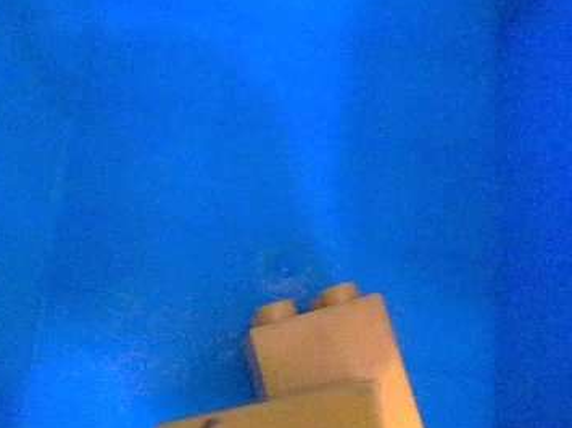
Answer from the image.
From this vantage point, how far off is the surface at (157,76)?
7.4 in.
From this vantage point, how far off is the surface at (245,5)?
7.8 in.
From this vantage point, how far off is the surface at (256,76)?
7.6 in.
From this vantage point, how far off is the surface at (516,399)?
6.1 in.
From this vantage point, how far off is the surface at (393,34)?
8.0 in.
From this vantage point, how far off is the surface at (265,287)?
6.9 in.
